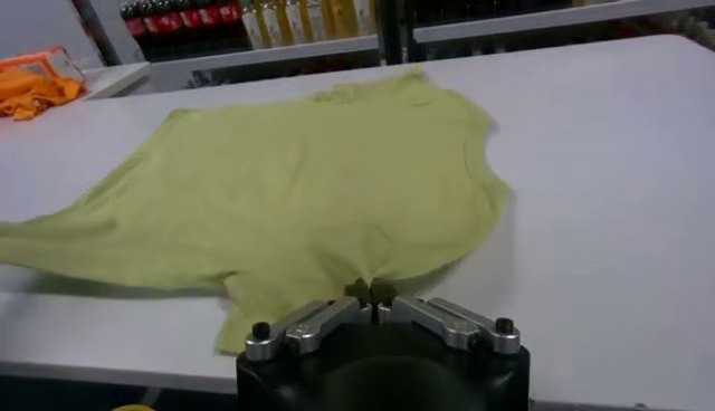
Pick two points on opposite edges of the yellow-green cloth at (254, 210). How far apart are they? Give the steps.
Actual span ≈ 47.4 cm
Edge pixels: (91, 279), (485, 114)
Apparent span = √((485 − 91)² + (279 − 114)²) = 427 px
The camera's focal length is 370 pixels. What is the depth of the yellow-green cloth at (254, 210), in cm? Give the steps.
Depth = focal length × actual span / apparent span = 370 × 47.4 / 427 = 41.1 cm
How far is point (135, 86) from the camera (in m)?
1.021
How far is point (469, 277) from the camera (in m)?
0.294
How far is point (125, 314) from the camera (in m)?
0.321
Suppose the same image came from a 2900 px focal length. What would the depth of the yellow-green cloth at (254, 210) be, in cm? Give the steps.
Depth = focal length × actual span / apparent span = 2900 × 47.4 / 427 = 321.9 cm
